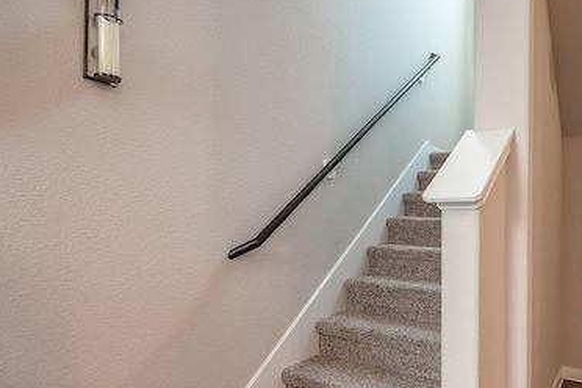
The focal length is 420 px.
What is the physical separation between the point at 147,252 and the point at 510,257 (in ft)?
4.41

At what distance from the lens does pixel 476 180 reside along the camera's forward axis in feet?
3.93

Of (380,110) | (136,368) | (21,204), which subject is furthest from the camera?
(380,110)

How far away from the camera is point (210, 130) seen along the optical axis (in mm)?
1890

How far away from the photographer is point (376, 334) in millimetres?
2077

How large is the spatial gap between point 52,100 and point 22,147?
0.55ft

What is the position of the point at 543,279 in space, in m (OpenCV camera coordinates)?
(1.35, 0.46, 2.05)

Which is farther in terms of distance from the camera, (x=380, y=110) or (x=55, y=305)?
(x=380, y=110)

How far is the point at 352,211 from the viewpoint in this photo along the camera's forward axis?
8.71ft

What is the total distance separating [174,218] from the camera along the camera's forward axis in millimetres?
1769

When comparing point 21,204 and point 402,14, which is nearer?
point 21,204

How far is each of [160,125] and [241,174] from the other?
1.41 ft

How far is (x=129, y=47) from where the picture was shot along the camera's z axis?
165cm

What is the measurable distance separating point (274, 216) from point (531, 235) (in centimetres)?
120

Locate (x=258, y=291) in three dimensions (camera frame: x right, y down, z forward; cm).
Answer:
(-13, 46, 209)

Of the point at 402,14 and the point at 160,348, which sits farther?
the point at 402,14

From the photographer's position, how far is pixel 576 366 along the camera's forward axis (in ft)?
9.05

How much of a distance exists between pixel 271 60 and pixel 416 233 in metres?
1.45

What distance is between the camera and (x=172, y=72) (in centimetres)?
176

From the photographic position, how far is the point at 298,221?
90.2 inches

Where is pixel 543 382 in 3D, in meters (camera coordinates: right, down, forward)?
(1.42, 1.06, 2.16)

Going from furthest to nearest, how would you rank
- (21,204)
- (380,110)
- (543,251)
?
(380,110) → (543,251) → (21,204)

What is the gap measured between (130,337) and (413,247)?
5.24 feet
